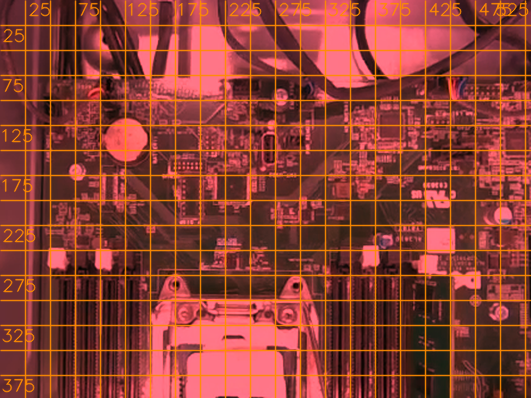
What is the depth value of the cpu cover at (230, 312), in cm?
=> 22.0 cm
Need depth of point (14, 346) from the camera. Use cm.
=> 19.6 cm
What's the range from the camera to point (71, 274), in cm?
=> 21.3 cm
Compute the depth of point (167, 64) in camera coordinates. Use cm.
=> 24.9 cm
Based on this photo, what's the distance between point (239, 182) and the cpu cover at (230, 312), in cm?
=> 6.0 cm
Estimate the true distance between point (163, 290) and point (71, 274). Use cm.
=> 4.2 cm
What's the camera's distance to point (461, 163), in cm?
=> 23.9 cm
